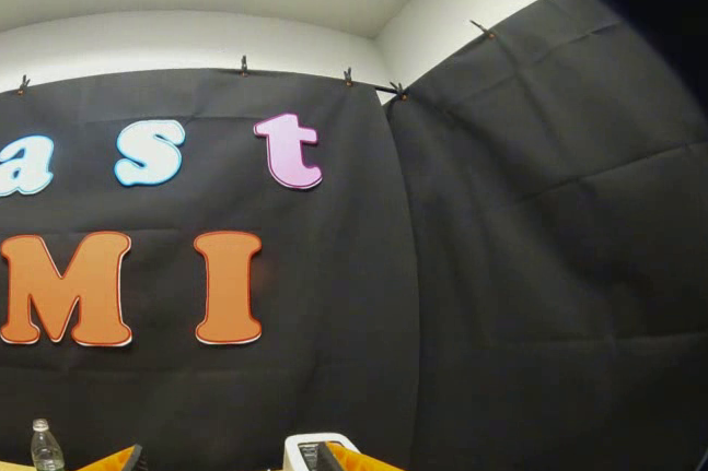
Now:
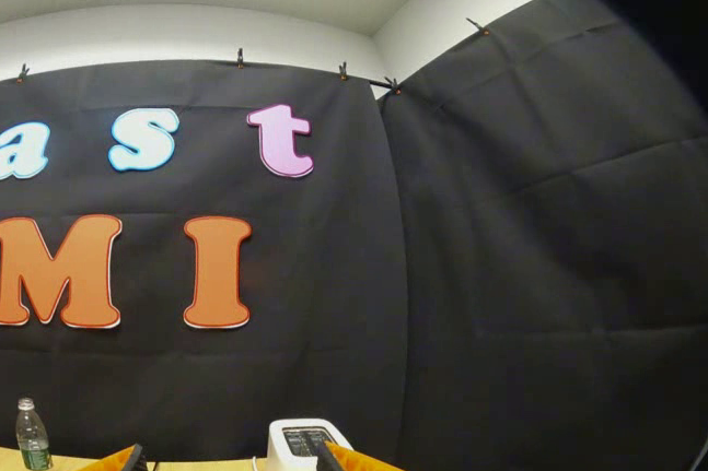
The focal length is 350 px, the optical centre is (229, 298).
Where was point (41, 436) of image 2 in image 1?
[56, 456]
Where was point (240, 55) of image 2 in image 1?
[243, 62]
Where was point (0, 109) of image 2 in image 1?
[2, 122]
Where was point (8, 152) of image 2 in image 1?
[12, 167]
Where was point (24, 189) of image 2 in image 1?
[30, 205]
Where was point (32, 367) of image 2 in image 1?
[44, 385]
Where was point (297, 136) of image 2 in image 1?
[304, 145]
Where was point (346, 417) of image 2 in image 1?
[360, 431]
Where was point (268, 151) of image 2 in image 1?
[276, 162]
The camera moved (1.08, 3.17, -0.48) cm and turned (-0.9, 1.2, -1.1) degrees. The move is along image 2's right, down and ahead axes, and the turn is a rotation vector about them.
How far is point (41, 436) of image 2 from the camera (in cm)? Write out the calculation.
Match in image 1: (56, 456)
Lens distortion: too large to triangulate
Depth ~ 59.1 cm
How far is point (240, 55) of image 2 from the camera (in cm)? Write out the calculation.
Match in image 1: (243, 62)
Lens distortion: too large to triangulate
Depth ~ 99.2 cm
